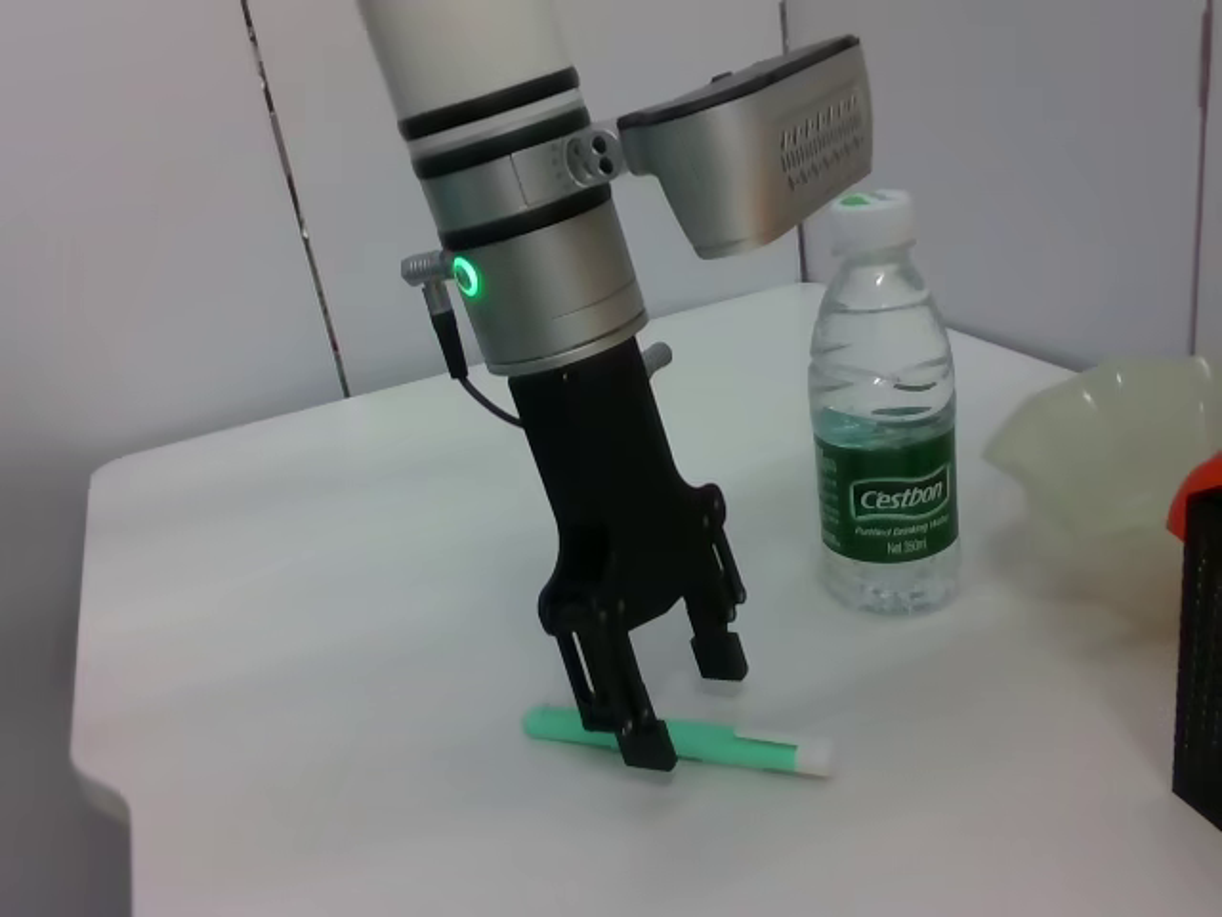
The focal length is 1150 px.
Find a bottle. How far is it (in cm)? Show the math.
Location: (881, 348)
Endpoints: (875, 193), (889, 614)
Apparent size = sqrt((889 - 875)**2 + (614 - 193)**2) = 421 px
True size ~ 17.8 cm
Distance from the camera = focal length * true size / apparent size = 1150 * 17.8 / 421 = 48.6 cm
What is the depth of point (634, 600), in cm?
38.9
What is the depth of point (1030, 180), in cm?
72.9
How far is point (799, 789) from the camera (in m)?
0.417
